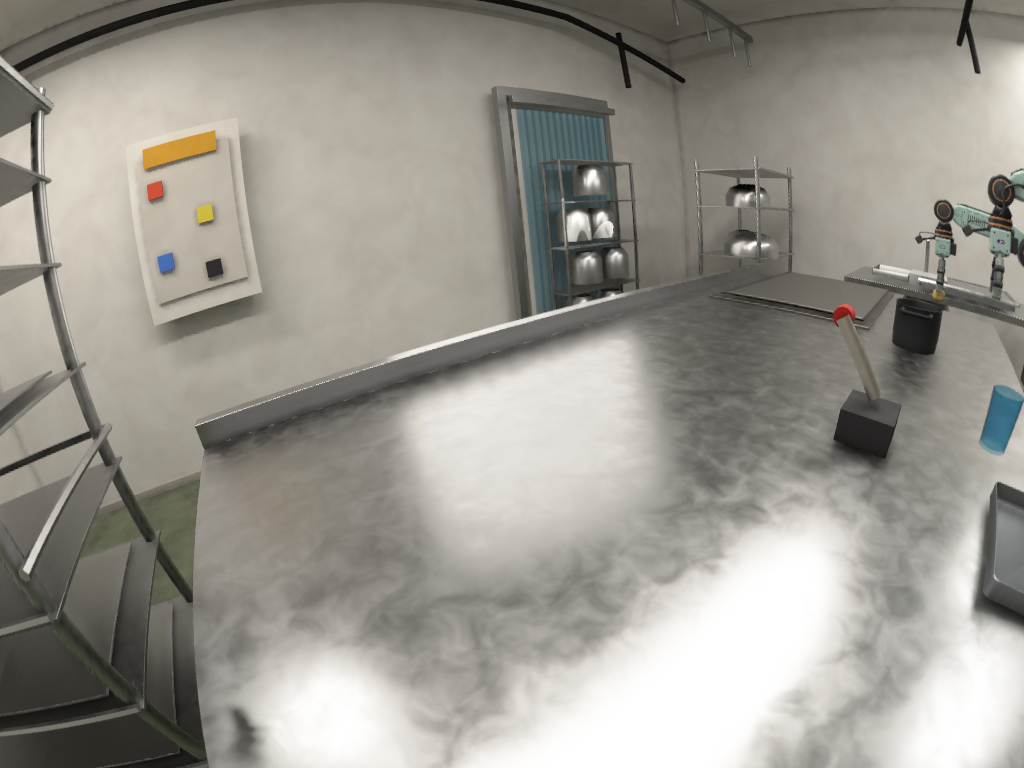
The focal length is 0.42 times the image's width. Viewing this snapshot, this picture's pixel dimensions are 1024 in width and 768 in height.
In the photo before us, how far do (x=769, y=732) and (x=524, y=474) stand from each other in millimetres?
549

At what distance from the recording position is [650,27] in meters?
3.398

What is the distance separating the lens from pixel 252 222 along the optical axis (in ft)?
7.446

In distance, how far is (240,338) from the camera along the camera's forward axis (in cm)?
242.7

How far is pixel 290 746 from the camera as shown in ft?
0.919

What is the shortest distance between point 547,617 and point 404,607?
0.178 metres

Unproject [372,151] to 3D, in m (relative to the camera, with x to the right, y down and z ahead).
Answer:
(-0.979, -1.632, 2.580)

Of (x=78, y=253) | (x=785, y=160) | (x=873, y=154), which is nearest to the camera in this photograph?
(x=78, y=253)

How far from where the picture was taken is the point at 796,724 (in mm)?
249

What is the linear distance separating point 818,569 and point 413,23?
12.312 feet

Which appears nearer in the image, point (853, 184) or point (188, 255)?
point (188, 255)

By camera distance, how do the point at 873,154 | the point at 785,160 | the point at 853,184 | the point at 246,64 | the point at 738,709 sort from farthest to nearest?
the point at 785,160 > the point at 853,184 > the point at 873,154 > the point at 246,64 > the point at 738,709

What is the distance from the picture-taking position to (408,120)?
8.676 ft

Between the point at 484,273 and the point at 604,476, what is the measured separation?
290.4 centimetres

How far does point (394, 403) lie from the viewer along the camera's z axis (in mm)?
1069

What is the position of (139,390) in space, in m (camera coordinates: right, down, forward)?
(-2.463, 0.043, 2.064)

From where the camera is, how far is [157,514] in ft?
6.515

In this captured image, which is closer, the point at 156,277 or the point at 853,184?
the point at 156,277

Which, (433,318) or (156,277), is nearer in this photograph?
(156,277)

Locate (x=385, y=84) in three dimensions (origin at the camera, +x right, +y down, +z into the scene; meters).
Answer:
(-0.911, -2.158, 2.454)

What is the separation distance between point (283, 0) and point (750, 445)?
3.613m

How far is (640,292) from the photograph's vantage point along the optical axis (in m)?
1.705

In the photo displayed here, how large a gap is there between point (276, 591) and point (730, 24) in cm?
490.7
